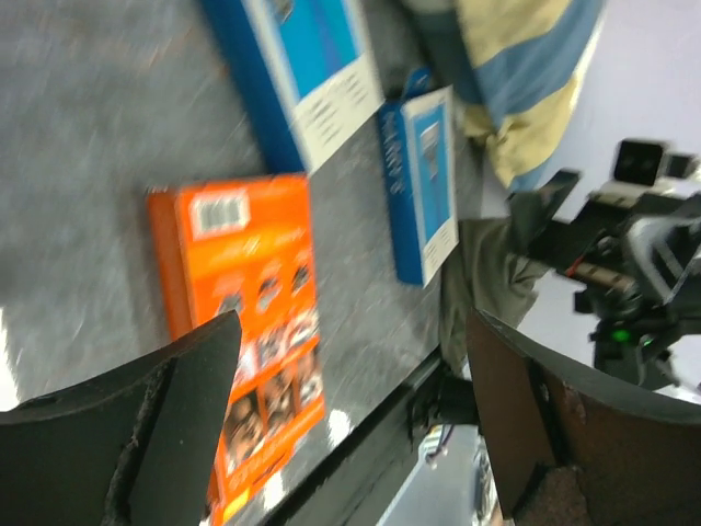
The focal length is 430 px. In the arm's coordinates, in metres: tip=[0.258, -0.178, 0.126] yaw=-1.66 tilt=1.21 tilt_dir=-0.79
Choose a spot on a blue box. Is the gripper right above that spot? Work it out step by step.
Blue box: pixel (417, 121)
Spot straight below the gripper: (142, 293)
Error right in the image ≈ 0.265 m
Error up in the image ≈ 0.132 m
Image right, in the arm's axes = (cos(yaw), sin(yaw)) = (cos(-1.66), sin(-1.66)) = (-0.089, -0.996)
Image up, in the arm's axes = (-sin(yaw), cos(yaw)) = (0.996, -0.089)
Move = error right · image right + error up · image up = 0.265 · (-0.089, -0.996) + 0.132 · (0.996, -0.089) = (0.108, -0.276) m
Target = tip + move = (0.258, -0.178) + (0.108, -0.276) = (0.366, -0.454) m
Distance to move = √(0.108² + (-0.276)²) = 0.296 m
Lined up (within 0.02 m)? 0.296 ≥ 0.02, so no
